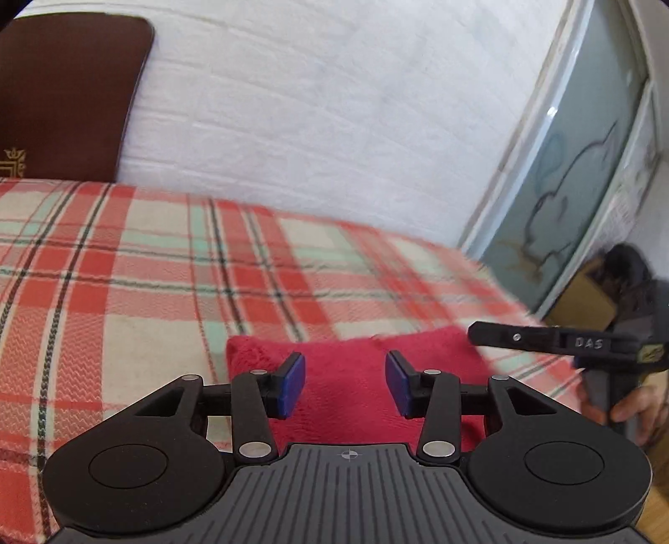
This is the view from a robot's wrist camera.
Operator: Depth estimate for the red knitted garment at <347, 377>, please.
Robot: around 20.6 cm
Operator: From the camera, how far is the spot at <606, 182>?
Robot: around 108.5 cm
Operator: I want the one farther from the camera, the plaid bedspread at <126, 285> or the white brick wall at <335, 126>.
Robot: the white brick wall
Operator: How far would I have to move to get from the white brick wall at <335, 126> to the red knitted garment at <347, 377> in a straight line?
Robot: around 43.6 cm
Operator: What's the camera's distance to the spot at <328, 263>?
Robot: around 39.3 cm
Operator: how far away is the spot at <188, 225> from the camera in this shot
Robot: around 33.3 cm
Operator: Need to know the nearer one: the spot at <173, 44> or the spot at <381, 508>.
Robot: the spot at <381, 508>
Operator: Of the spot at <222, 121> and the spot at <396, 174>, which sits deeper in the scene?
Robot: the spot at <396, 174>
